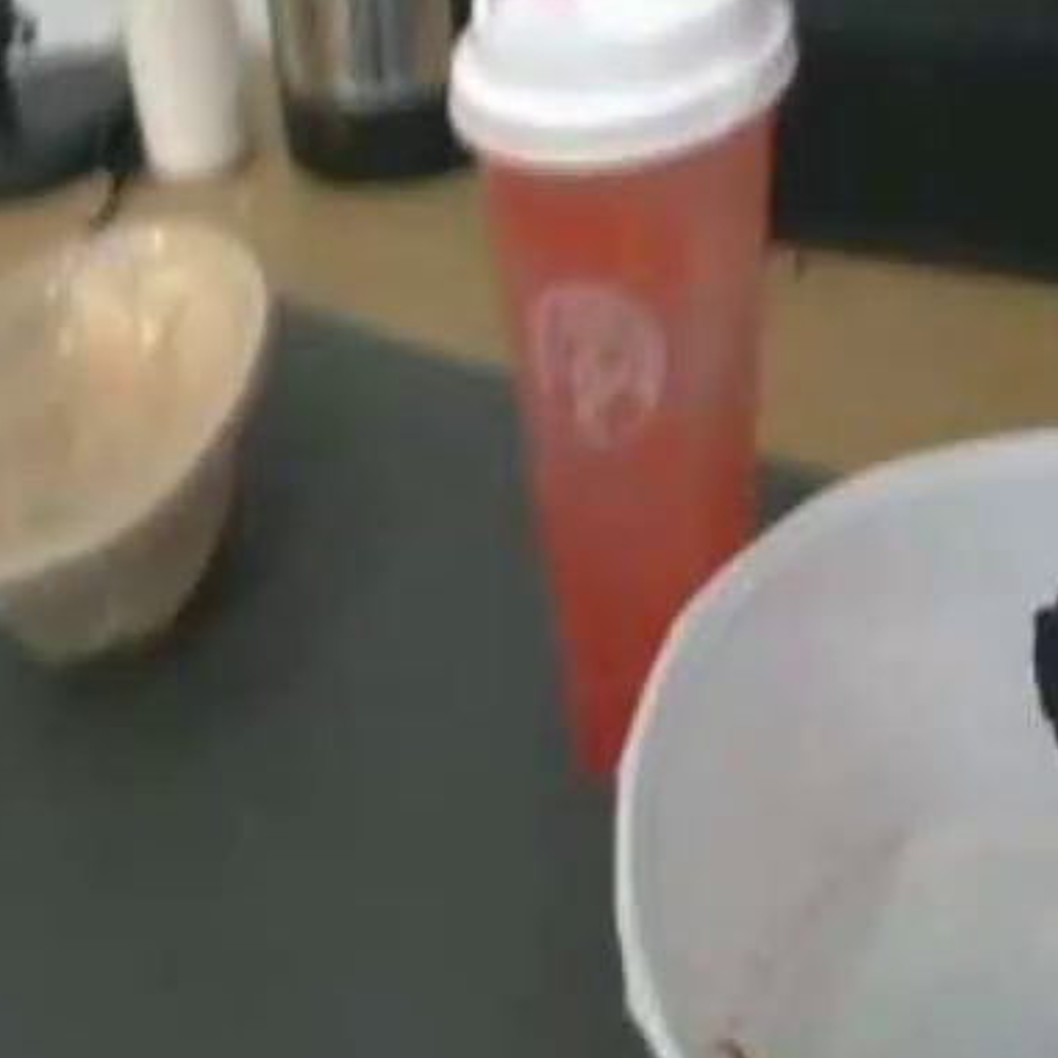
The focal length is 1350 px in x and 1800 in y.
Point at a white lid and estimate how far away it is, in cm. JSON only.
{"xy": [565, 84], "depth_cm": 37.4}
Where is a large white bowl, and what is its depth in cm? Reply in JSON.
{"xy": [870, 889], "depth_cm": 42.3}
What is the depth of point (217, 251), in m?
0.646
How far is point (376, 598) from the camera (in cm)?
56.1
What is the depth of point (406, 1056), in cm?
40.4
